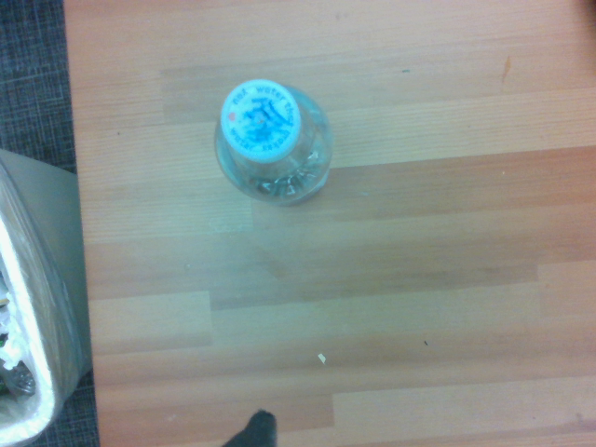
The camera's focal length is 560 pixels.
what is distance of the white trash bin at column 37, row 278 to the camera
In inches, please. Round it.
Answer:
Close to 22in.
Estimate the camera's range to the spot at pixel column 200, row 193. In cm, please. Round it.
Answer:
About 42cm from the camera.
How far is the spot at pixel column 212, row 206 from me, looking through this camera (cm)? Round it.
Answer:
I'd estimate 42cm.
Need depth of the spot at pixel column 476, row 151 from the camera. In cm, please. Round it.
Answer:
Depth: 42cm.
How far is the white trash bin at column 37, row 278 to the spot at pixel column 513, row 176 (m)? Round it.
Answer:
Just about 0.44m.
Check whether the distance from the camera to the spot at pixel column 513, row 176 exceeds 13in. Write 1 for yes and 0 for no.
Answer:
1
